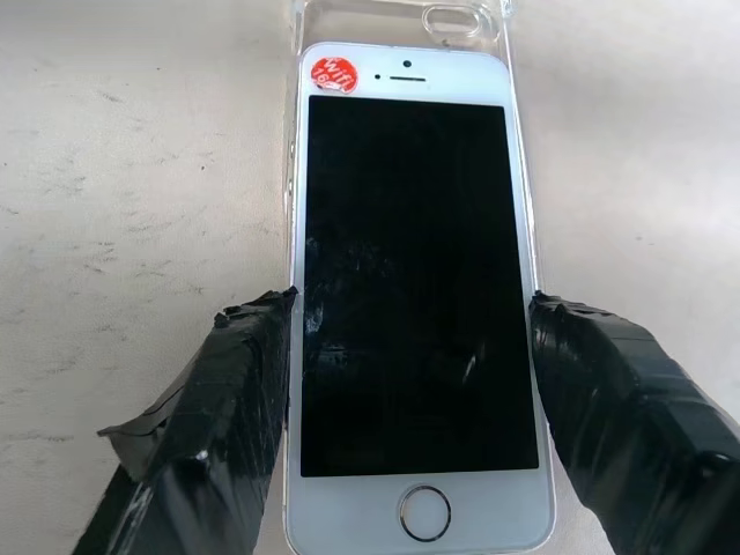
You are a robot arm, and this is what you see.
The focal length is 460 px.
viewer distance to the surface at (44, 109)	108 millimetres.
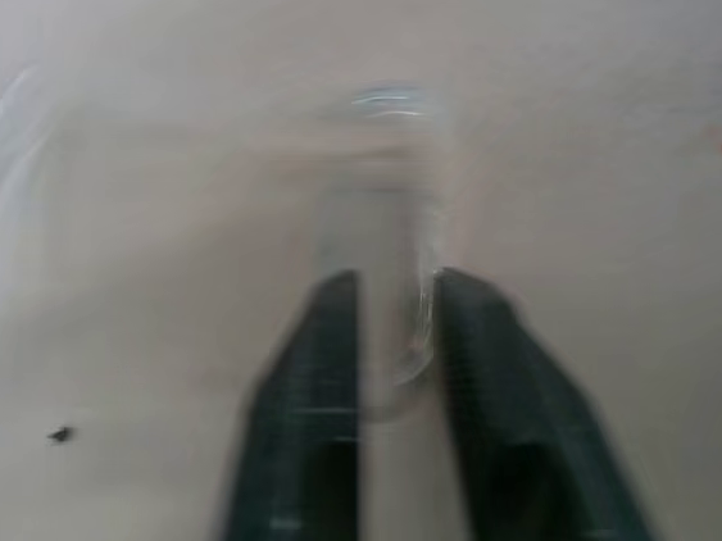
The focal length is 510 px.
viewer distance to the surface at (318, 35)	126 millimetres.
